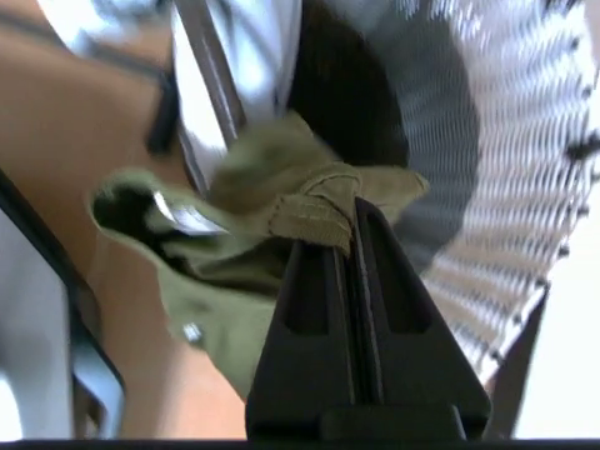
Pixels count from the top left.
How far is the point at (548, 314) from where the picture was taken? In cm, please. I'd estimate 77.0 centimeters.
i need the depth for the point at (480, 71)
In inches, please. The depth is 16.4 inches.
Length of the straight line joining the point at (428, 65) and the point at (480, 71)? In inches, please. Somewhere around 3.4 inches.
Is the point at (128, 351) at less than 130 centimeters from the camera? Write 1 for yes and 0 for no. 1
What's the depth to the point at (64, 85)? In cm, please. Its depth is about 58.5 centimeters.
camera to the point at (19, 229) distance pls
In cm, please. It's 37.9 centimeters away.
